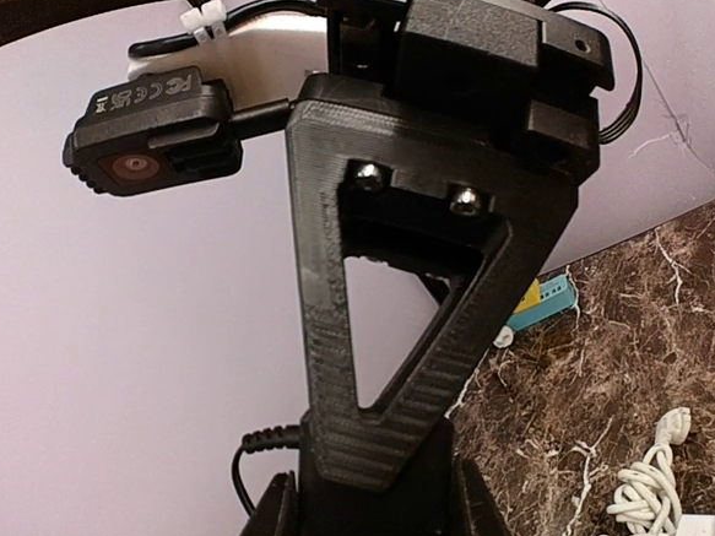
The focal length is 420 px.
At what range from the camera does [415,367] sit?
0.082 meters

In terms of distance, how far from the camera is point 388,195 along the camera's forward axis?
85 mm

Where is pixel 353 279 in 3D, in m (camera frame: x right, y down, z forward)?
(-0.007, 0.021, 0.812)

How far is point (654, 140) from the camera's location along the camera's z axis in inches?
21.99

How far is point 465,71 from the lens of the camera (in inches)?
2.90

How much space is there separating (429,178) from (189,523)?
57.2 centimetres

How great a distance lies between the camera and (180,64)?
102mm

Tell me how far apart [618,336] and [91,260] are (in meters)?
0.710

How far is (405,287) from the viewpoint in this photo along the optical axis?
89.6 cm

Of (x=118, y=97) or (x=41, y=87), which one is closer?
(x=118, y=97)

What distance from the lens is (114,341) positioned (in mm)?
490

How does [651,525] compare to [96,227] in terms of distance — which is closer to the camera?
[651,525]

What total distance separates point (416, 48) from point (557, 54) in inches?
1.16

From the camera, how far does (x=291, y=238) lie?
0.750 m

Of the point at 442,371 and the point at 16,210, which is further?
the point at 16,210

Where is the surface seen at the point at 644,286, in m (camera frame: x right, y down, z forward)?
(0.399, 0.025, 0.492)

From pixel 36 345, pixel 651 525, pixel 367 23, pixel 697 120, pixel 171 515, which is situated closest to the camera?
pixel 367 23

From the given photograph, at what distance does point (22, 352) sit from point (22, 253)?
0.134m

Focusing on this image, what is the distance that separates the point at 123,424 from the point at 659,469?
0.586 meters

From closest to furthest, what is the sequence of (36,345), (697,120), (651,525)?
1. (651,525)
2. (36,345)
3. (697,120)

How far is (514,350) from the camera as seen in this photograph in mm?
608

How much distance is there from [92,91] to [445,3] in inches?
28.57

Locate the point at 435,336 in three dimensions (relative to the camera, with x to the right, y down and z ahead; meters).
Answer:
(0.016, 0.014, 0.081)
